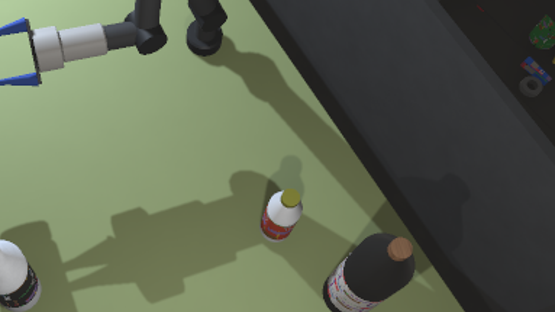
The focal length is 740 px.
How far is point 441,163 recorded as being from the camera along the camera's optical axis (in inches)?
57.38

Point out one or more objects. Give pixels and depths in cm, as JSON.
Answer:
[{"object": "bottle", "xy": [281, 215], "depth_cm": 123.9}]

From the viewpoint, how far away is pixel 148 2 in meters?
1.156

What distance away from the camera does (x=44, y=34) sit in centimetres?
114.6

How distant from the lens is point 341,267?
1216 millimetres

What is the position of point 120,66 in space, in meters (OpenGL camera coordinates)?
(-0.309, 0.178, -1.442)

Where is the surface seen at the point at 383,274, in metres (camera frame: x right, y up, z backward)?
(0.147, -0.169, -1.093)

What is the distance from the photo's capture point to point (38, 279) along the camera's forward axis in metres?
1.242

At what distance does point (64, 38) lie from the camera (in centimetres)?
116.0

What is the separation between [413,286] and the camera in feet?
4.486

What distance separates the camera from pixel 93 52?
1184mm
